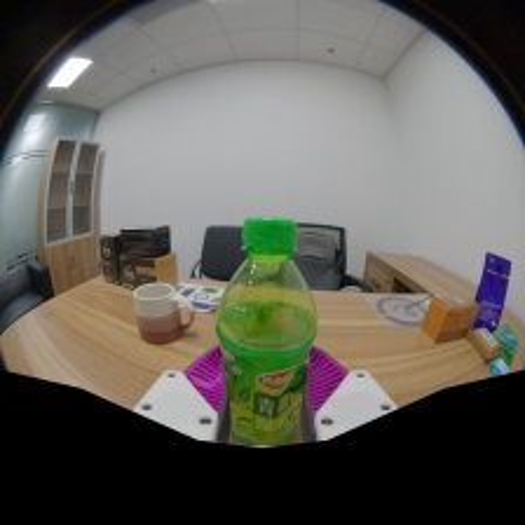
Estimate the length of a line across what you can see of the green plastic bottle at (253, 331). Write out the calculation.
True span ≈ 4.8 cm
Edges: (216, 331), (315, 331)
Span in the image = 315 − 216 = 99 px
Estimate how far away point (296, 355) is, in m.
0.091
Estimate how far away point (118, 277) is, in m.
0.488
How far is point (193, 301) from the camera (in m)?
0.454
